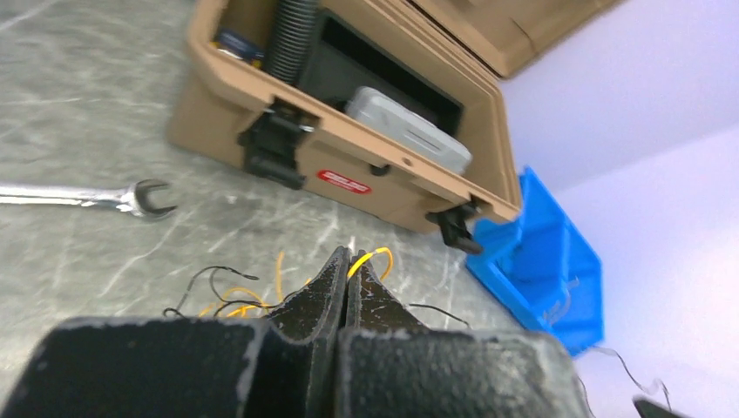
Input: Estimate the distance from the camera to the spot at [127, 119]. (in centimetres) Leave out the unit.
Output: 39.6
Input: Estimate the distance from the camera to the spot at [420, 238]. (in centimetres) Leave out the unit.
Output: 63.7
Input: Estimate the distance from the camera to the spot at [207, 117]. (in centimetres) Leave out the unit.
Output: 35.8
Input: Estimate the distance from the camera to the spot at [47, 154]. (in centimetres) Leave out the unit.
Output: 34.0
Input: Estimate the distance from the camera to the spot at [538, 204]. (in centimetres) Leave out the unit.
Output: 78.4
